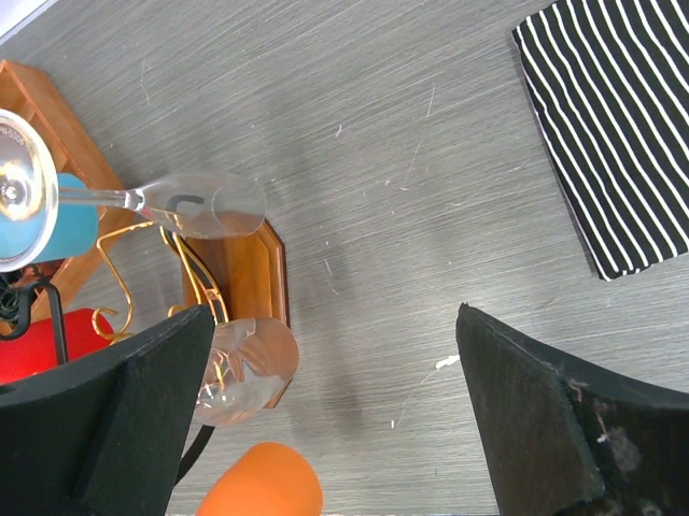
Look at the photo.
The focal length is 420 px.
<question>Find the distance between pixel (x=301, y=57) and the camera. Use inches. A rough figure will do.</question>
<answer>approximately 17 in</answer>
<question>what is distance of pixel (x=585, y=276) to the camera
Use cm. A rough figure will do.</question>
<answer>approximately 35 cm</answer>
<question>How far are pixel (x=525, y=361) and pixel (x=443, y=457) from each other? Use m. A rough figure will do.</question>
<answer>approximately 0.36 m</answer>
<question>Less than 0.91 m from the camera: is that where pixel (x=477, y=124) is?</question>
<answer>yep</answer>
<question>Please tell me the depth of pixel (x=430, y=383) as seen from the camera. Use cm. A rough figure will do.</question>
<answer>approximately 41 cm</answer>
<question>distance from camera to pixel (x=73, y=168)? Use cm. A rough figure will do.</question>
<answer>approximately 51 cm</answer>
